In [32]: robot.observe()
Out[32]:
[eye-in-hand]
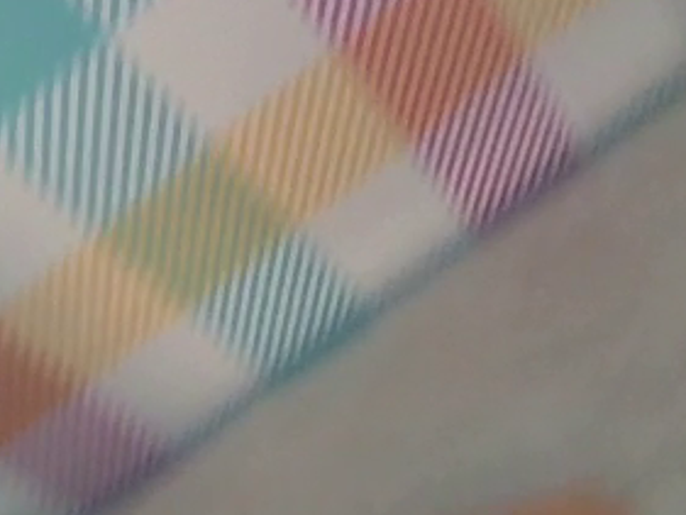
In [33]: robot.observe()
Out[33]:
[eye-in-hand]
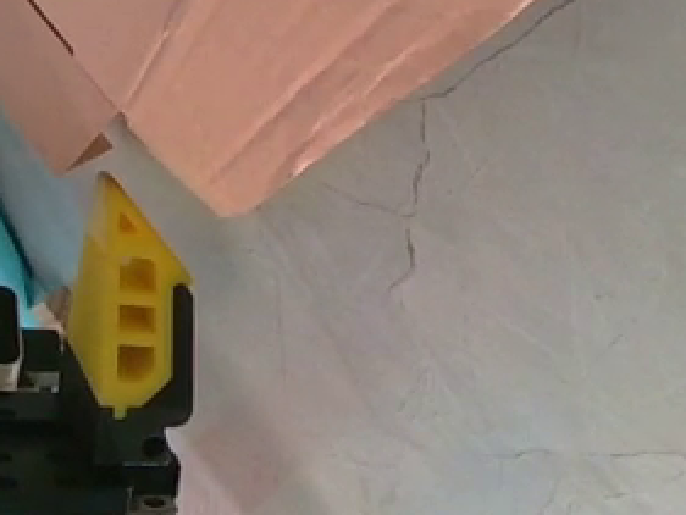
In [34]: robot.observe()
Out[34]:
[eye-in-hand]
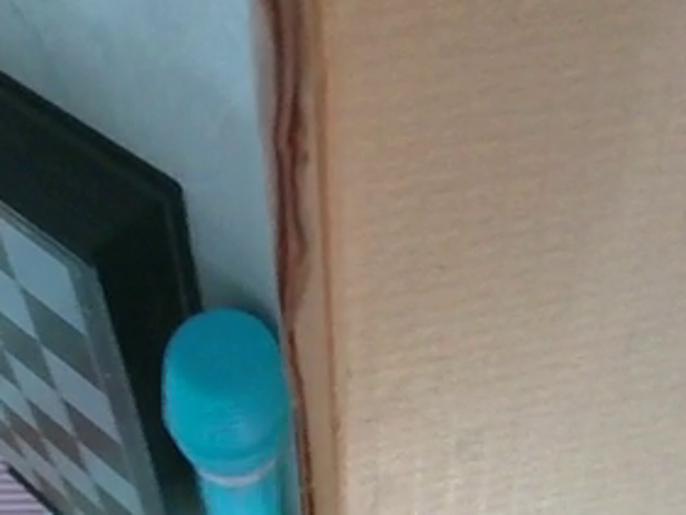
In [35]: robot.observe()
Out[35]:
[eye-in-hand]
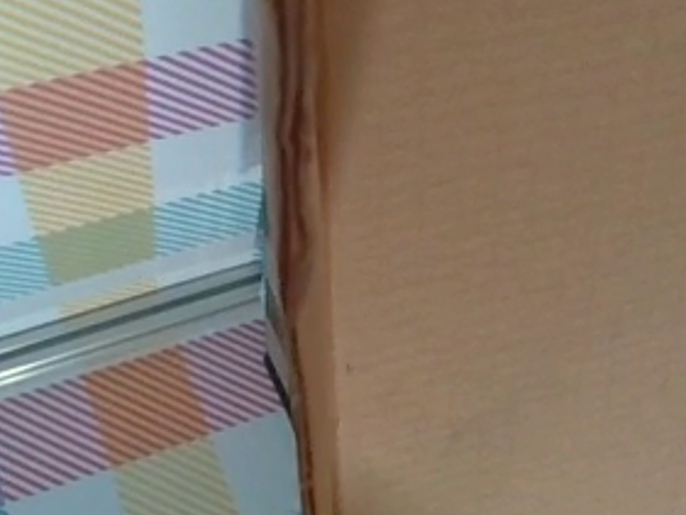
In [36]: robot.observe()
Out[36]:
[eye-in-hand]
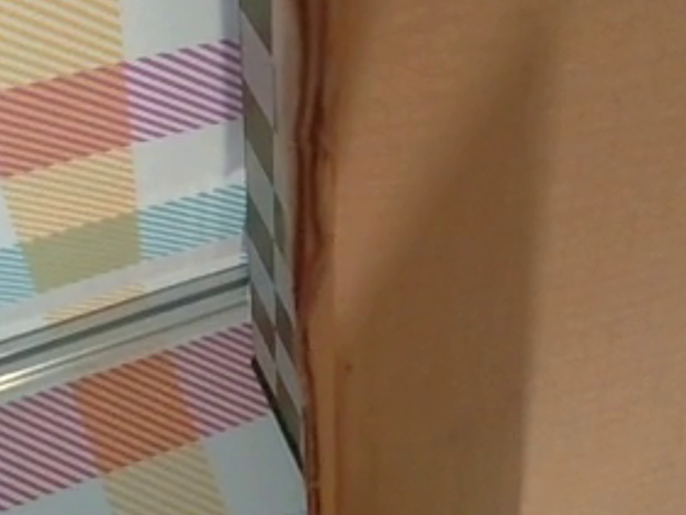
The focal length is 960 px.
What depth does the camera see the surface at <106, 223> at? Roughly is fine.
70 centimetres

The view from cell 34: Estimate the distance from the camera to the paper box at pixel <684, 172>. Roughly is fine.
11 centimetres

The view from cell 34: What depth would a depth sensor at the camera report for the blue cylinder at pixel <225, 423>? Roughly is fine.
32 centimetres

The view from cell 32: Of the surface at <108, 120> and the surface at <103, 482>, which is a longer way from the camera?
the surface at <103, 482>

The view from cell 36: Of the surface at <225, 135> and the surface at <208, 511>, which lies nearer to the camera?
the surface at <225, 135>

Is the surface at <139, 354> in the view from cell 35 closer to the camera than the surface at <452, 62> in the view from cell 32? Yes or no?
no

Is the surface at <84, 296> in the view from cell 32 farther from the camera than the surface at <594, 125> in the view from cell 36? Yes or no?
yes

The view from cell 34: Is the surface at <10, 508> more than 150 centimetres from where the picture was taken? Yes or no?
no

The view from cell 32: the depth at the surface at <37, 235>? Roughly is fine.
54 centimetres

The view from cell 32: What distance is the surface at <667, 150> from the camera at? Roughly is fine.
59 centimetres

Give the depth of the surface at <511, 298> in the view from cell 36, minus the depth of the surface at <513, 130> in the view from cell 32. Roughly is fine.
-49 centimetres

